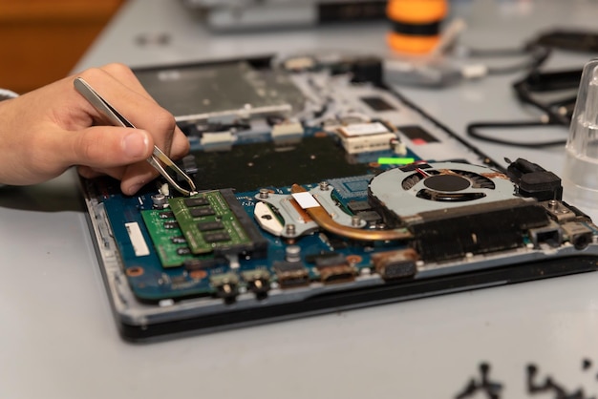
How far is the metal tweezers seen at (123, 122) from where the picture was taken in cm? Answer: 59.7 cm
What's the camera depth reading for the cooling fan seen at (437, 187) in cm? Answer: 57.0 cm
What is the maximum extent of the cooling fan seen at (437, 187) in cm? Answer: 6.8 cm
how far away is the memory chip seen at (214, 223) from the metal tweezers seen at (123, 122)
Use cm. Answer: 8.2 cm
